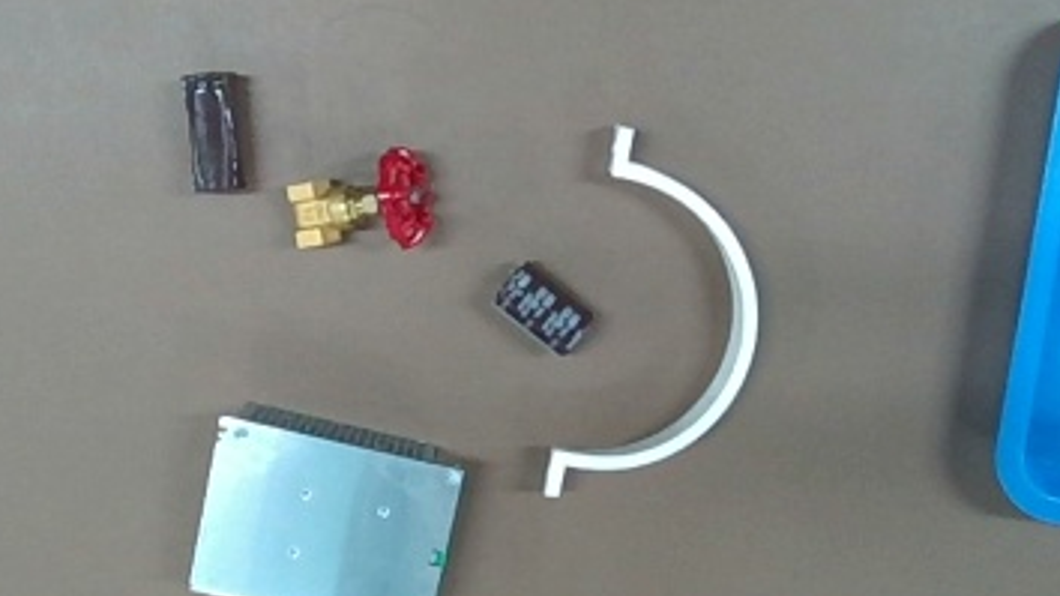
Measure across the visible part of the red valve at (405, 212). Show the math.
Real size ≈ 5.0 cm
Opposite edges: (405, 148), (405, 247)
Size in pixels = 247 − 148 = 99 px
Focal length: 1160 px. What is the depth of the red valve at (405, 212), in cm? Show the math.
Distance from the camera = focal length × real size / size in pixels = 1160 × 5.0 / 99 = 58.6 cm
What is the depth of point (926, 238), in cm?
61.0
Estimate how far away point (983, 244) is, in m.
0.609
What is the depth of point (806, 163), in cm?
60.9
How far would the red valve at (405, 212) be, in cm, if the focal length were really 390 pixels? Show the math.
Distance from the camera = focal length × real size / size in pixels = 390 × 5.0 / 99 = 19.7 cm
